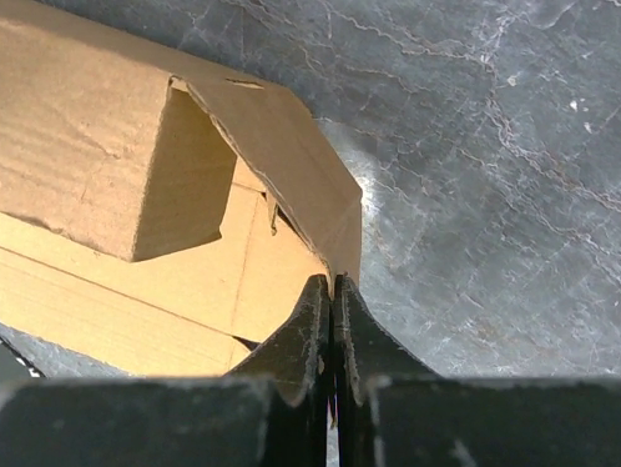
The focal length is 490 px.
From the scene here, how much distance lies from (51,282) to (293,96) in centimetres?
18.7

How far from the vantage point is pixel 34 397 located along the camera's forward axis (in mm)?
34

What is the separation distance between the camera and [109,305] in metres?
0.283

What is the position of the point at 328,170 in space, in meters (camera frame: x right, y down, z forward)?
(0.007, -0.023, 0.177)

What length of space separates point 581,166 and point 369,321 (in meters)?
0.138

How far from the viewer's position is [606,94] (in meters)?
0.177

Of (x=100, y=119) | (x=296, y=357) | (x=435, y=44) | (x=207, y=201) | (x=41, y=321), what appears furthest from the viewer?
(x=41, y=321)

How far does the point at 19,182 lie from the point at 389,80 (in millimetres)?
136

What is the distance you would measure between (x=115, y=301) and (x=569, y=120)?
246 mm

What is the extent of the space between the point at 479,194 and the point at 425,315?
0.068 meters

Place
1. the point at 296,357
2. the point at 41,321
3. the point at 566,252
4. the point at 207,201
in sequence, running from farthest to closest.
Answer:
the point at 41,321, the point at 566,252, the point at 207,201, the point at 296,357

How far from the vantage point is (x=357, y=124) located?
0.681 ft

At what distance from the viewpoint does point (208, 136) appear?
13.9cm

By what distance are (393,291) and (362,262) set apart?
21 mm

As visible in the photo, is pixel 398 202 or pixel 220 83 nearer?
pixel 220 83

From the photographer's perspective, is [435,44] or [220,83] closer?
[220,83]

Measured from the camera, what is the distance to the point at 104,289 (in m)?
0.280

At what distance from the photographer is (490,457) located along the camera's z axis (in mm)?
30

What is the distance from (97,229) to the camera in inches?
5.00

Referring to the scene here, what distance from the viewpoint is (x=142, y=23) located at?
0.214 metres

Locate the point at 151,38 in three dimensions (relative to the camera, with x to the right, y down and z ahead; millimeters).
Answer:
(-69, -85, 215)

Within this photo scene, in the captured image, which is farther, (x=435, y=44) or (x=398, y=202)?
(x=398, y=202)

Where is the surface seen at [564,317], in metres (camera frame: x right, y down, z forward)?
(0.118, 0.039, 0.220)
